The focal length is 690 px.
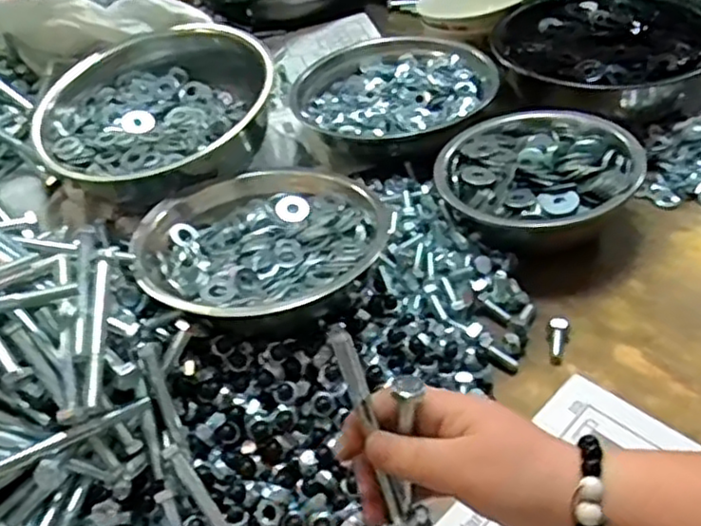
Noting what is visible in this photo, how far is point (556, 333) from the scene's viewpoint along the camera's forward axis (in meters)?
0.535

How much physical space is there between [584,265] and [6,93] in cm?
59.9

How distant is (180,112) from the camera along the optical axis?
66.0 cm

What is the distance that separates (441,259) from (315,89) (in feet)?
1.044

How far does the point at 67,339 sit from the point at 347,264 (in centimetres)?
18.5

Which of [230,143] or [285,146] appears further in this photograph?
[285,146]

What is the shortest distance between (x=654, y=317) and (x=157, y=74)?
53.1 centimetres

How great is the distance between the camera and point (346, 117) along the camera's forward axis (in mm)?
742

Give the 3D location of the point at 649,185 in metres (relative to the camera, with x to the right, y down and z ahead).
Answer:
(0.292, -0.076, 0.673)

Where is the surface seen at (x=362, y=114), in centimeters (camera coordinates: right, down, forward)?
(1.3, -16.1, 74.5)

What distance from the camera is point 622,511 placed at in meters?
0.300

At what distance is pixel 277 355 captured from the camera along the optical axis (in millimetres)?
469

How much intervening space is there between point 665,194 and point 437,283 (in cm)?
26.5

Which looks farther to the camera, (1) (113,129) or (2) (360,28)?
(2) (360,28)

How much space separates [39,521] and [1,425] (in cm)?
6.2

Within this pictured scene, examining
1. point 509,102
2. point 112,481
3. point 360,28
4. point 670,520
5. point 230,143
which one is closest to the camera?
point 670,520

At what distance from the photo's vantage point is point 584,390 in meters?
0.474

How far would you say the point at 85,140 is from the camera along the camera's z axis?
619mm

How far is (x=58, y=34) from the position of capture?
73.3 cm

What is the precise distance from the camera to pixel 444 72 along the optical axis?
0.796 meters

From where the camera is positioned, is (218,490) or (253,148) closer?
(218,490)

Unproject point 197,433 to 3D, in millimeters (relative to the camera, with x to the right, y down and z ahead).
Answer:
(-100, 111, 449)

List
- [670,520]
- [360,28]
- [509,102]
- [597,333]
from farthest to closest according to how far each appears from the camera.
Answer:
[360,28]
[509,102]
[597,333]
[670,520]
